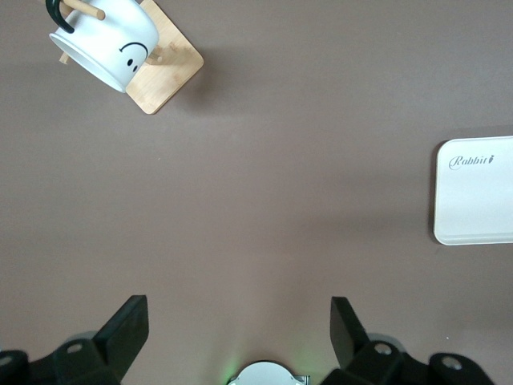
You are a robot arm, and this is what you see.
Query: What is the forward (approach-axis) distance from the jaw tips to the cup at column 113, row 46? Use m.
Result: Close to 0.185 meters.
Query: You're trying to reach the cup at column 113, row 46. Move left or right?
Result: Pretty sure it's left.
